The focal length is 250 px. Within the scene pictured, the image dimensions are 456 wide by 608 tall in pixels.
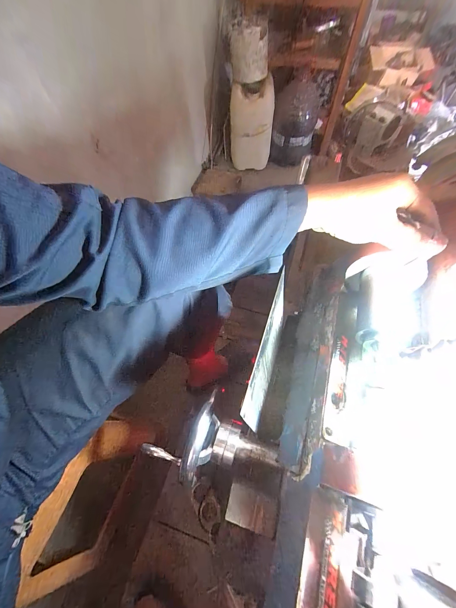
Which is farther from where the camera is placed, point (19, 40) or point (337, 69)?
point (337, 69)

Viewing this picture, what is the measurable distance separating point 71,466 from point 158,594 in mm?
391

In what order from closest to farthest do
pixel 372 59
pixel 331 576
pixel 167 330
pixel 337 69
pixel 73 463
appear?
1. pixel 331 576
2. pixel 167 330
3. pixel 73 463
4. pixel 337 69
5. pixel 372 59

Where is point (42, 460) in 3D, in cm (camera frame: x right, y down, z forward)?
(-26.1, 22.1, 34.8)

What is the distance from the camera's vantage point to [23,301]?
0.24 meters

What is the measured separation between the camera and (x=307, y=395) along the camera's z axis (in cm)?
29.5

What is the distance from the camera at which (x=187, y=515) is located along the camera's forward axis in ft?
2.20

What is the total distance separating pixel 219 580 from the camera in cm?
55.6

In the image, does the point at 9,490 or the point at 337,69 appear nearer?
the point at 9,490

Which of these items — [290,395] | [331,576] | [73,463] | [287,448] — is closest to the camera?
[331,576]

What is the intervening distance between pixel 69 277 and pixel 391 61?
2697mm

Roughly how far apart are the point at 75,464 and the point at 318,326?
505 mm

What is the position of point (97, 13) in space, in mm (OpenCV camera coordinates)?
(-346, -773, 657)

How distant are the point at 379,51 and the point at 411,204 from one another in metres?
2.55

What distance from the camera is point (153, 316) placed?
1.101 ft

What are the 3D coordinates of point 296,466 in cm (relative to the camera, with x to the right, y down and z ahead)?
(7.1, 16.9, 25.7)

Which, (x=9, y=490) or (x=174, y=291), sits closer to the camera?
(x=174, y=291)

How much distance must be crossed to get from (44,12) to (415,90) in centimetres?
241.3

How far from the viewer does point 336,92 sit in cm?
155.0

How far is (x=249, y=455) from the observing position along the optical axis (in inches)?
13.17

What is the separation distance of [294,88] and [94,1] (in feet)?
3.72

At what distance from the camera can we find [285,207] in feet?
0.86

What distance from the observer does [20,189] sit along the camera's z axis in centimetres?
20.4
